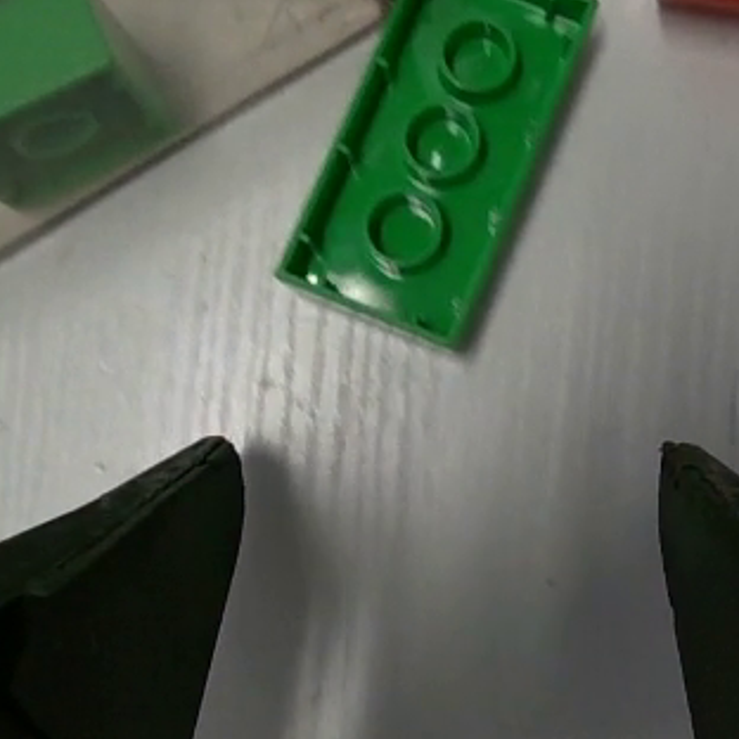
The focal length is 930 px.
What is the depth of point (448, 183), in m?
0.156
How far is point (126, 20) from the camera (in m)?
0.125
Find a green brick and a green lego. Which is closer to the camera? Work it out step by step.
Green brick: pixel (27, 95), depth ~ 12.7 cm
Green lego: pixel (399, 238), depth ~ 15.6 cm
Compare the depths: 12.7 < 15.6
Closer: green brick
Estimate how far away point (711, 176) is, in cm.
16.4
